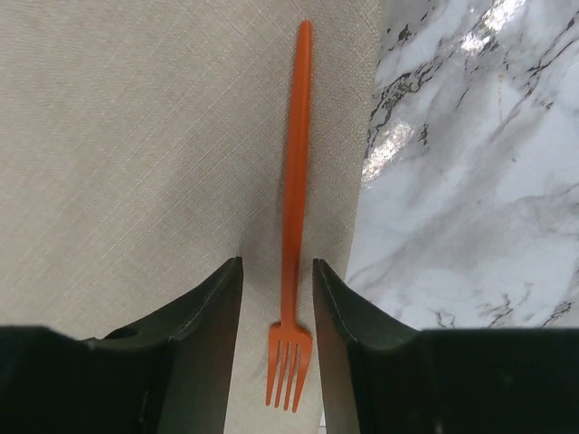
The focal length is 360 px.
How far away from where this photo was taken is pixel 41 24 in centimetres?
11.8

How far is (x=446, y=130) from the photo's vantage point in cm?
13.2

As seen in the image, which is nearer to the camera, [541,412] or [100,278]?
[541,412]

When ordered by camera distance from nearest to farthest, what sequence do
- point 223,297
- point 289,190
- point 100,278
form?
point 223,297, point 289,190, point 100,278

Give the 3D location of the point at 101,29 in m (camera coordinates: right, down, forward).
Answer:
(-0.064, -0.064, 0.118)

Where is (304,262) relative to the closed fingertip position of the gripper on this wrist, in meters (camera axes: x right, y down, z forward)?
(0.012, 0.000, 0.010)

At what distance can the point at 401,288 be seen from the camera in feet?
0.556

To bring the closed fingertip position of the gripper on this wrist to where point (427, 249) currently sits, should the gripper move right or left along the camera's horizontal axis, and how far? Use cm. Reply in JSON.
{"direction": "right", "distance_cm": 6.7}

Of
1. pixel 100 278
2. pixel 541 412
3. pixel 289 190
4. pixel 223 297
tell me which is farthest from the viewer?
pixel 100 278

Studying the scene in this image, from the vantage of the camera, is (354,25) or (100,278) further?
(100,278)

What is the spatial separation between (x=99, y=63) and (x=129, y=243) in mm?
76

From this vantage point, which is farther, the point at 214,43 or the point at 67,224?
the point at 67,224

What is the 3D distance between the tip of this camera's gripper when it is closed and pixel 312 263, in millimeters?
19

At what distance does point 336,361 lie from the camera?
0.237 ft

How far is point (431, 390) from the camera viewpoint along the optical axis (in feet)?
0.107

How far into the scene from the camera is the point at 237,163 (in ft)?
0.453

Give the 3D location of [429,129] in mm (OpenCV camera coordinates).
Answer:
(51, -34, 132)

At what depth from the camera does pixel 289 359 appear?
18.8 centimetres

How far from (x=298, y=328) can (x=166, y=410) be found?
115mm

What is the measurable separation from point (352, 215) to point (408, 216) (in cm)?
2.4

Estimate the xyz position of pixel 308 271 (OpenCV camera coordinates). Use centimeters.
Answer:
(0.8, 2.3, 16.2)

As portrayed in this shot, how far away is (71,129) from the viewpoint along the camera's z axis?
135mm

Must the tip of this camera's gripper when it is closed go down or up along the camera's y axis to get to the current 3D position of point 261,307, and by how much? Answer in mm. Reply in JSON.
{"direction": "down", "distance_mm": 24}

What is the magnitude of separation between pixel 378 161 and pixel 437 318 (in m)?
0.092

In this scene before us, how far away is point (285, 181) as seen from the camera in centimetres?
13.9

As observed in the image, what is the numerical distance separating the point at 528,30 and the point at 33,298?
9.57 inches

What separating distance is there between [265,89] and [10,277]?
158 mm
